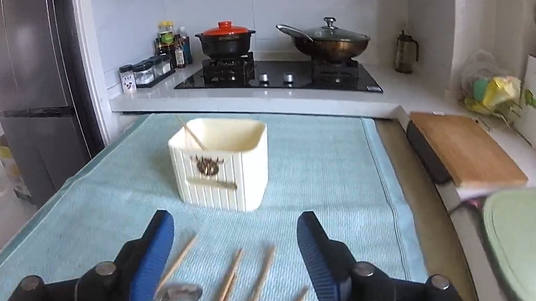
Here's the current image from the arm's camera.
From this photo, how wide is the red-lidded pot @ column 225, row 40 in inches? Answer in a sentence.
My estimate is 8.2 inches.
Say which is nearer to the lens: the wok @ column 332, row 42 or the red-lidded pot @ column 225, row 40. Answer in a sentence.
The closer one is the wok.
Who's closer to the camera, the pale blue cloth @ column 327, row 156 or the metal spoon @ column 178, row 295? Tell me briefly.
The metal spoon, it seems.
